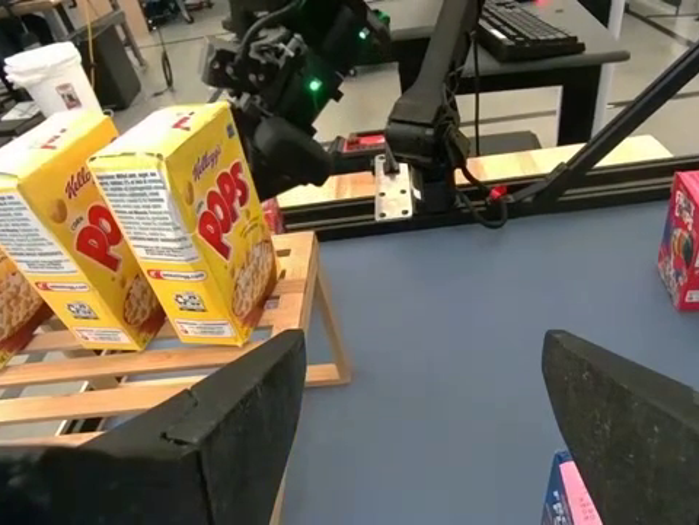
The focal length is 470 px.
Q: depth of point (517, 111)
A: 280.7 cm
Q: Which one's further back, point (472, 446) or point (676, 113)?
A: point (676, 113)
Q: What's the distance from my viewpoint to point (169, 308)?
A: 27.6 cm
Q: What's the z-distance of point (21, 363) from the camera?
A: 31.1 cm
